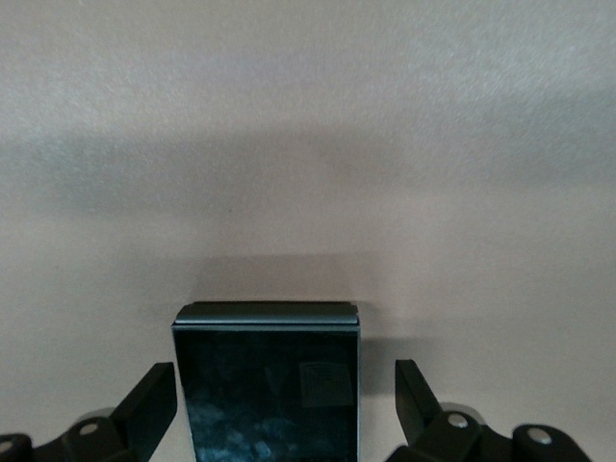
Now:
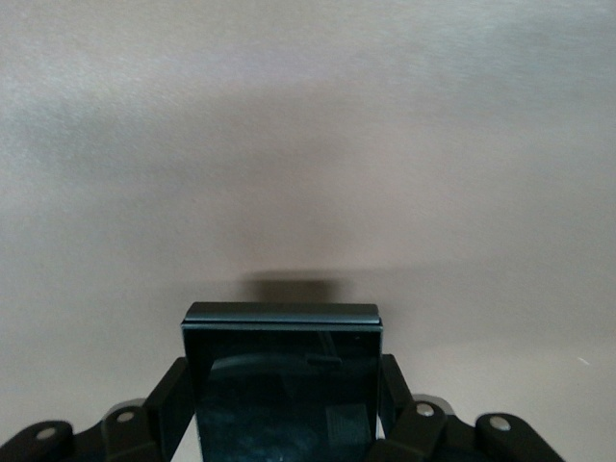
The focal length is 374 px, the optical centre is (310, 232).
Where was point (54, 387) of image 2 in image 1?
[49, 407]
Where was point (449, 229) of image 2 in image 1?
[509, 265]
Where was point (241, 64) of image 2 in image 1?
[300, 69]
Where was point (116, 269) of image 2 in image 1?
[137, 280]
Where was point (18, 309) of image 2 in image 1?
[24, 314]
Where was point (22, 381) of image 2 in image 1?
[15, 397]
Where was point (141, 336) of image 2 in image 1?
[153, 357]
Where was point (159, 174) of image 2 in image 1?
[197, 179]
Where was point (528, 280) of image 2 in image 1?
[595, 332]
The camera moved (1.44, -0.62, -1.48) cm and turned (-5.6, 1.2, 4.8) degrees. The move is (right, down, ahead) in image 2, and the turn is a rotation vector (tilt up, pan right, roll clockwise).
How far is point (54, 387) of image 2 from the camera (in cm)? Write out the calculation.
Same point in image 1: (49, 407)
Lens distortion: small
Corrected for the turn = (49, 407) rotated by (5.6, -1.2, -4.8) degrees = (62, 387)
Disparity in x = 62 − 54 = 8 px, too small to triangulate
Depth by eye ≈ 19.3 cm
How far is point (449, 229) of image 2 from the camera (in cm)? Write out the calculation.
Same point in image 1: (509, 265)
Lens distortion: small
Corrected for the turn = (509, 265) rotated by (5.6, -1.2, -4.8) degrees = (499, 212)
Disparity in x = 499 − 449 = 50 px
Pixels from centre = 499 − 310 = 189 px
Depth = (focal length × move right − pixels from centre × move ahead) ÷ disparity = (374 × 1.44 − 189 × (-1.48)) ÷ 50 = (538.56 − (-279.72)) ÷ 50 = 818.28 ÷ 50 = 16.4 cm
